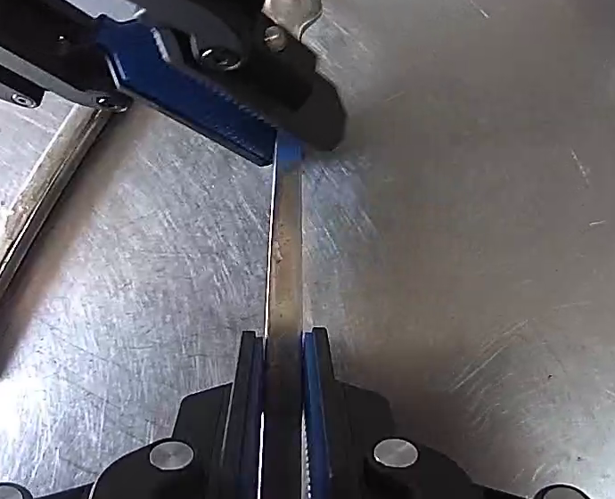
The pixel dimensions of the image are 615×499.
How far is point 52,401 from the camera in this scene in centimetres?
15.9

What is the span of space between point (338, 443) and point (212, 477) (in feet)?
0.065

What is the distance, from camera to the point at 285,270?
13.5 centimetres

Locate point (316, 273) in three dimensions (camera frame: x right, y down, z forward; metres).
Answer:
(0.003, 0.007, 0.151)

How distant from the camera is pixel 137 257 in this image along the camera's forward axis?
0.166 m

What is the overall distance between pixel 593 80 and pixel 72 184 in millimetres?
176

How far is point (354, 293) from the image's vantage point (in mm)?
147

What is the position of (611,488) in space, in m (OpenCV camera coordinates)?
(0.077, 0.062, 0.115)

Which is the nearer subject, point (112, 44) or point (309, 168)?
point (112, 44)

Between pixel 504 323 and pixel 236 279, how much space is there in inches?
2.94

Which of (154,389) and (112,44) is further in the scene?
(154,389)

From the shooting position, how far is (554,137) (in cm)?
14.5

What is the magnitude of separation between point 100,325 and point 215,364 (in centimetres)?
4.2

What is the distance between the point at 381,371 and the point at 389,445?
0.061m

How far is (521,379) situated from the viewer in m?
0.130

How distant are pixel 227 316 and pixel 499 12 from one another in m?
0.129

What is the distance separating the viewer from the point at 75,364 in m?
0.161

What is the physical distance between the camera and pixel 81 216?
176 millimetres

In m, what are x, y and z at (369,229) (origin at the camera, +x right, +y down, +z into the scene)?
(0.017, -0.005, 0.151)

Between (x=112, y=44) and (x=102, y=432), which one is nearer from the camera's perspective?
(x=112, y=44)

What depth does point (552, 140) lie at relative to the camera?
14.5cm
